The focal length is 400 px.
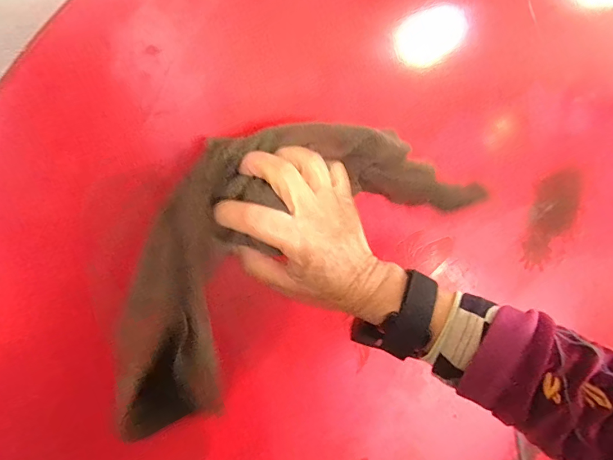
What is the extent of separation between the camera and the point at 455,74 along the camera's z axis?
1.250 metres

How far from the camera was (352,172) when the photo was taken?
12.34 inches

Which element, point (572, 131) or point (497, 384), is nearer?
point (497, 384)

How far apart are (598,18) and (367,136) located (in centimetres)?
87.3

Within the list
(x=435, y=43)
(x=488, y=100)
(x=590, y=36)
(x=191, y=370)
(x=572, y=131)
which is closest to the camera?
(x=191, y=370)

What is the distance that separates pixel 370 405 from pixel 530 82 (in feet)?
3.317

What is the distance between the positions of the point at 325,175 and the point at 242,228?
0.237 feet

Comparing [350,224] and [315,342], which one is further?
[315,342]

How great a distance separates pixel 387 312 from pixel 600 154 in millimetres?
1073

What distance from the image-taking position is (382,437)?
55.5 cm

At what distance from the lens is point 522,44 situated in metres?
1.048

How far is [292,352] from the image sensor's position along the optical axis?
1.396ft

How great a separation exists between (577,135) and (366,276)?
109.5 centimetres

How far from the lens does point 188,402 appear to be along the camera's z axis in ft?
0.884

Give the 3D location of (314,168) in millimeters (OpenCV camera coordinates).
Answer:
(6, -44, 286)

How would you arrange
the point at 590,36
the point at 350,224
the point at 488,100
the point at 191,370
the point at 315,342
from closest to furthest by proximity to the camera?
1. the point at 191,370
2. the point at 350,224
3. the point at 315,342
4. the point at 590,36
5. the point at 488,100

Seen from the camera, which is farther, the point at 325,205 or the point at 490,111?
the point at 490,111

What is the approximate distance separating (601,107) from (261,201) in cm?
105.6

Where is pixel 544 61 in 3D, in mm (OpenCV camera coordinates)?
(608, -432, 1024)

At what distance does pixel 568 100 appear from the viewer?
1.039m

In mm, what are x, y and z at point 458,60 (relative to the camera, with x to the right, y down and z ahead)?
(462, -517, 1222)

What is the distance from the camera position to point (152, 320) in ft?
0.846

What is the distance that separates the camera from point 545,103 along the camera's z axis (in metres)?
1.109
